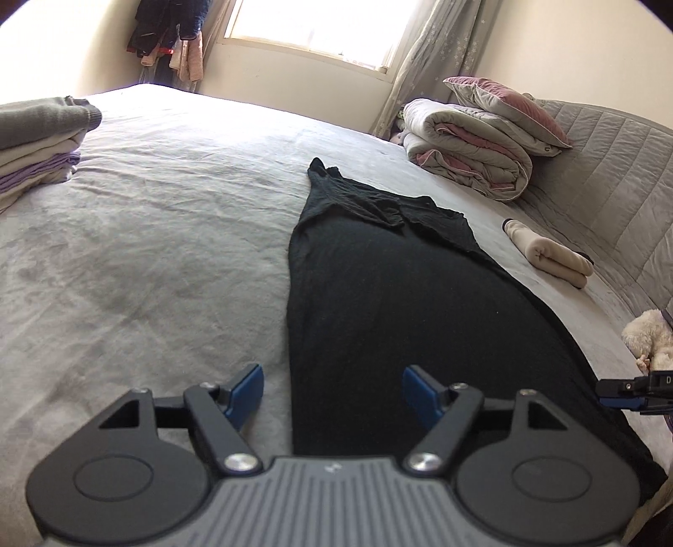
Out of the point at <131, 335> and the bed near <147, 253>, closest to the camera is the point at <131, 335>.
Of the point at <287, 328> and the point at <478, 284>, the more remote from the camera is the point at <478, 284>.
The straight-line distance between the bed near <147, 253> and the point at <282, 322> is 0.119 metres.
